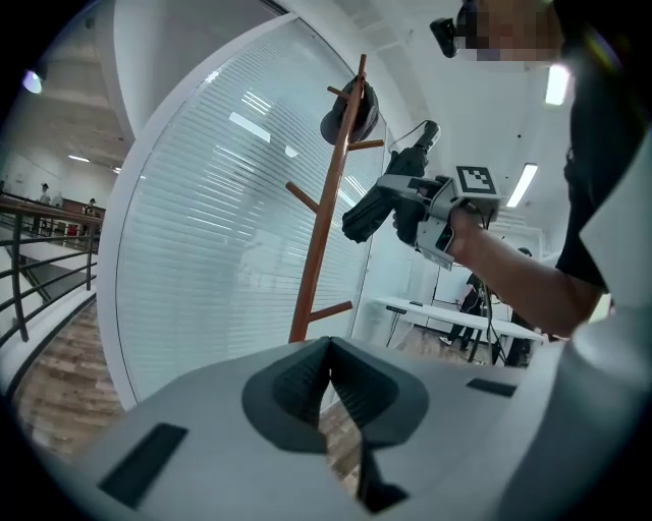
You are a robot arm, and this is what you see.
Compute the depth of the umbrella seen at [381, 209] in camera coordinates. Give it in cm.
Approx. 26.1 cm.
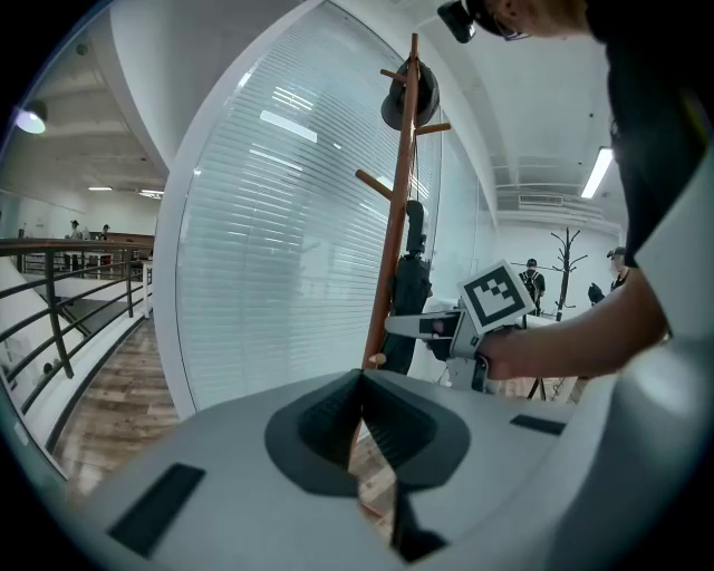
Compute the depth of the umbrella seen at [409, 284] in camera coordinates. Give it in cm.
Approx. 26.0 cm.
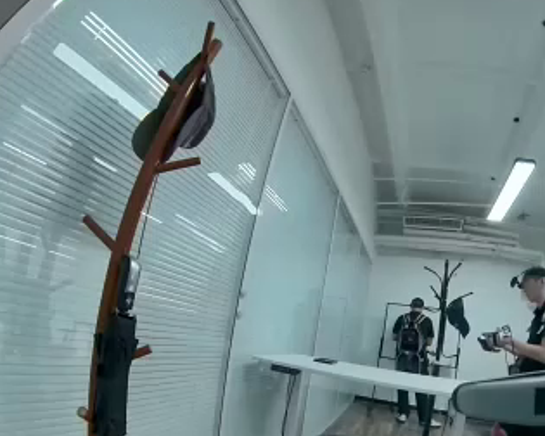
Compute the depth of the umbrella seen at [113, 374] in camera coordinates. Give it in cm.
Approx. 35.3 cm.
